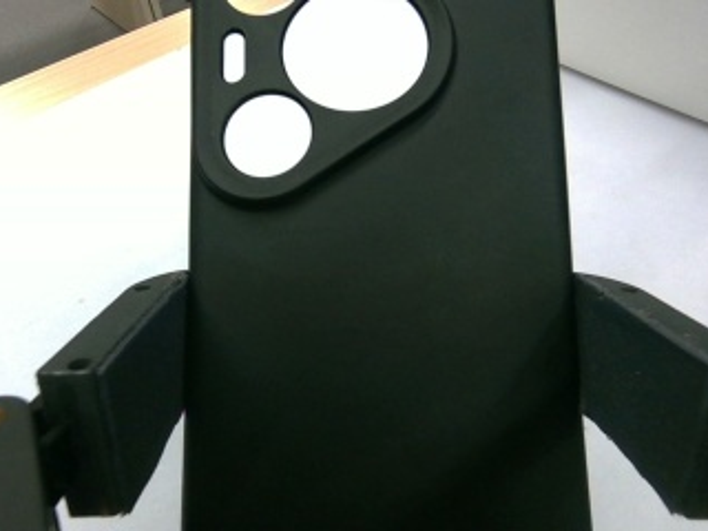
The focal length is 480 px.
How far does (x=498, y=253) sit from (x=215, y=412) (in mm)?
58

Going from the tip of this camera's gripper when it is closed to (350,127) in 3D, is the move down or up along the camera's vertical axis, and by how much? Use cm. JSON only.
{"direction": "up", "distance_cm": 3.1}

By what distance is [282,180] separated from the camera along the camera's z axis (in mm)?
82

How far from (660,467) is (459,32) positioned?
76 millimetres

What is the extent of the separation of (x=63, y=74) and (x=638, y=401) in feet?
1.460

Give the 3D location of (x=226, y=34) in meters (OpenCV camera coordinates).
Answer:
(-0.023, -0.041, 0.084)

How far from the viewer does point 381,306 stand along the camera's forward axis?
0.082 metres

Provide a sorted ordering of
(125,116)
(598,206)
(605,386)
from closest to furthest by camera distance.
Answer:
(605,386), (598,206), (125,116)

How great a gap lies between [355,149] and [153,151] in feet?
0.793

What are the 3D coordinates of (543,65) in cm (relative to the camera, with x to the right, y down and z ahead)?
(3.3, -3.5, 8.5)

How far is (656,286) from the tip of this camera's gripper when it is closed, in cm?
17.7

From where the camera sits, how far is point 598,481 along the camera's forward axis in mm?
174

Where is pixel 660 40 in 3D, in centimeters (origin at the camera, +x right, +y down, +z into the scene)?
(17.8, -13.1, 28.3)

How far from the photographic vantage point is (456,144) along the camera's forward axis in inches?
3.25

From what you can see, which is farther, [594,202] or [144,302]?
[594,202]

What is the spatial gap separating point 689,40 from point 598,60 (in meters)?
0.051

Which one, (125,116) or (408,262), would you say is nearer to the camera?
(408,262)

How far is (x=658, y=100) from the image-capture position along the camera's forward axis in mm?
305

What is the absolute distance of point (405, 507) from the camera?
84 millimetres

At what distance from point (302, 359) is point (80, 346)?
0.114 ft

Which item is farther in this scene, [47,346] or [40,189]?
[40,189]

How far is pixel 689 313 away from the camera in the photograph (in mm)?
219

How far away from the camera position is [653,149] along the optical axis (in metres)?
0.289

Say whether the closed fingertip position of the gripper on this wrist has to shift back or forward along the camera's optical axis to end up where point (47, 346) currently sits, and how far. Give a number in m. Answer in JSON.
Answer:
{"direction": "forward", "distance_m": 0.089}

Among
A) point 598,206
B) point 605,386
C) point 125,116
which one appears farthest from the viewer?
point 125,116

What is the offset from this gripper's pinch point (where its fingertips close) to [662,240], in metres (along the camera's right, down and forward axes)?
(0.150, -0.020, 0.133)

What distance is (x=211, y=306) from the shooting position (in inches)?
3.39
